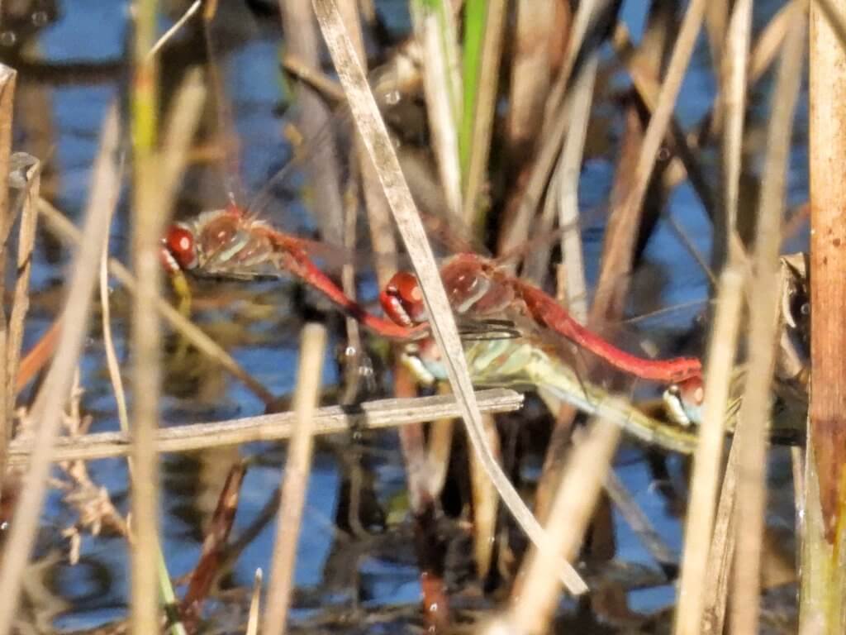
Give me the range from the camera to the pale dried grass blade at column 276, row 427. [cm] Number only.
29.2
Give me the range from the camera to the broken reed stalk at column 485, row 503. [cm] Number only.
33.9
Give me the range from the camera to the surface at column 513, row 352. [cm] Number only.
33.8
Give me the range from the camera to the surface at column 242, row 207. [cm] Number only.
36.6
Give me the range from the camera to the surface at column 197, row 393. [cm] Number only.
39.1
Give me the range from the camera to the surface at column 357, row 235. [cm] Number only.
34.8
